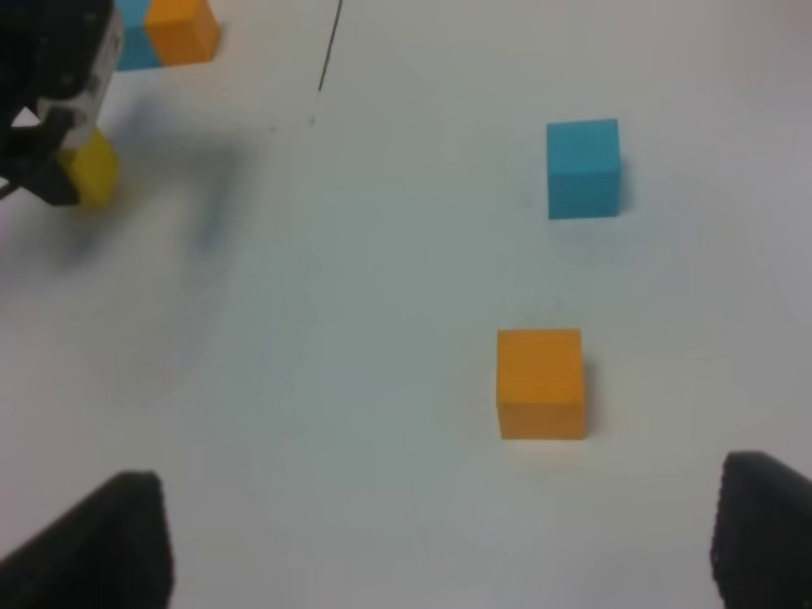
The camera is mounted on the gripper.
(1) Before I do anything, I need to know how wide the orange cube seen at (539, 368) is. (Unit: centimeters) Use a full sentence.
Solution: The true width of the orange cube seen at (539, 368) is 3.9 cm.
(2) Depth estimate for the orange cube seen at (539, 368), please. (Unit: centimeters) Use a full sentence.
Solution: The orange cube seen at (539, 368) sits 35.8 cm from the camera.
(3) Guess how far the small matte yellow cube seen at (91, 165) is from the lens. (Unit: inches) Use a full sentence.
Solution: From where the picture was taken, the small matte yellow cube seen at (91, 165) is about 19.1 in away.
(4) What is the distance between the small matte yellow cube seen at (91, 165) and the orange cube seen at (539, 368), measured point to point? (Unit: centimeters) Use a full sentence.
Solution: The vector from the small matte yellow cube seen at (91, 165) to the orange cube seen at (539, 368) has a length of 30.9 cm.
